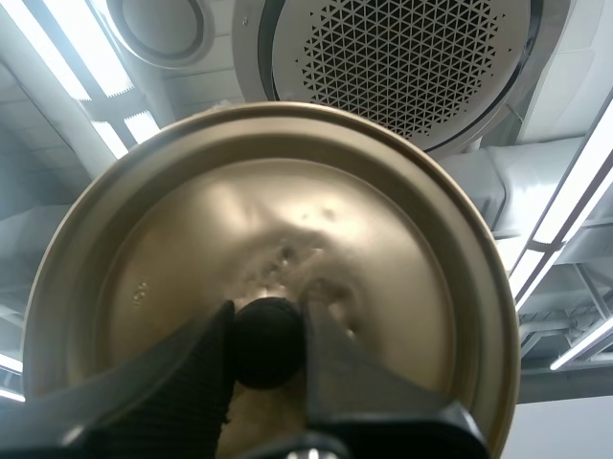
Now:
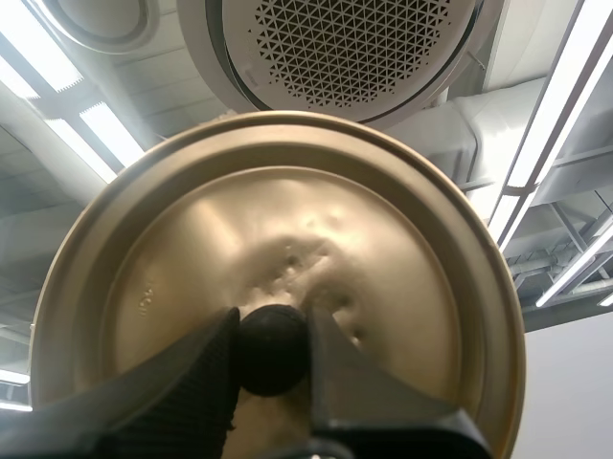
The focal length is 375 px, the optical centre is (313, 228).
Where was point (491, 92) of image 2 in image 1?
[526, 145]
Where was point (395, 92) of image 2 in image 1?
[429, 134]
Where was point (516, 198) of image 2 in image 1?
[541, 254]
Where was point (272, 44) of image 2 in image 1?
[317, 75]
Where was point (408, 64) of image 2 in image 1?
[446, 109]
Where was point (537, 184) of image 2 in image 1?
[564, 242]
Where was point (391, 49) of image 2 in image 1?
[431, 93]
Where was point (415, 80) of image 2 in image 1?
[451, 125]
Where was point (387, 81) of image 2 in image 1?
[423, 123]
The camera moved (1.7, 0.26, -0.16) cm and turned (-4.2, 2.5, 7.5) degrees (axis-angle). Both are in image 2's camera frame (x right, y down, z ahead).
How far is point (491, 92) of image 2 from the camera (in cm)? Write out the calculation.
Match in image 1: (526, 145)
Lens distortion: small
With the camera's turn undone = (526, 145) rotated by (4.2, -2.5, -7.5) degrees = (495, 92)
Disparity in x = 495 − 491 = 4 px, too small to triangulate
Depth ≈ 210.4 cm
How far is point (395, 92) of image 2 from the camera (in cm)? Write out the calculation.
Match in image 1: (429, 134)
Lens distortion: small
With the camera's turn undone = (429, 134) rotated by (4.2, -2.5, -7.5) degrees = (399, 92)
Disparity in x = 399 − 395 = 4 px, too small to triangulate
Depth ≈ 128.8 cm
